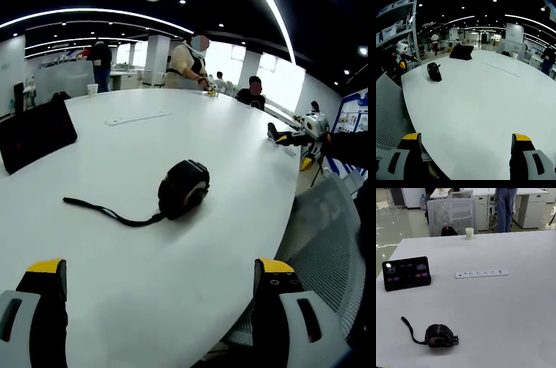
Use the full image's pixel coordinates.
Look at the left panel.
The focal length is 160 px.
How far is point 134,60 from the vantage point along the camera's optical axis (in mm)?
4768

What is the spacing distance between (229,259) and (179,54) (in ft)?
5.772

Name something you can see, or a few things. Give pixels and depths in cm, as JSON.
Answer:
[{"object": "tape measure", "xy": [184, 187], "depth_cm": 22.4}]

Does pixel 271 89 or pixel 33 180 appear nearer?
pixel 33 180

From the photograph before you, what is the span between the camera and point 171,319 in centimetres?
14.8

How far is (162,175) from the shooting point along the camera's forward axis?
0.348m

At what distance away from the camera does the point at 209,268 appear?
0.698 feet

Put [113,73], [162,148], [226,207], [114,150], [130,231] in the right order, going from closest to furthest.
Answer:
[130,231], [226,207], [114,150], [162,148], [113,73]

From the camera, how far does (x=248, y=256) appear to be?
24.1 centimetres

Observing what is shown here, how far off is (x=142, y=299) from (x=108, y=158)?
311mm

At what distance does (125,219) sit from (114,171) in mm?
134

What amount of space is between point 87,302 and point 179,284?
125mm

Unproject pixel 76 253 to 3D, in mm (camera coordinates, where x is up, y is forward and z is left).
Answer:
(-98, 176, 149)

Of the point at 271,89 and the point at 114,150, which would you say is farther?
the point at 271,89

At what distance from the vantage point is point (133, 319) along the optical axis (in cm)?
13.6

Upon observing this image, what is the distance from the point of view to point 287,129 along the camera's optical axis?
1285mm

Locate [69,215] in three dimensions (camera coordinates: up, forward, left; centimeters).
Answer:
(-5.2, 21.7, 18.9)

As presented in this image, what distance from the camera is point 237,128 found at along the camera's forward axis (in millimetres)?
750
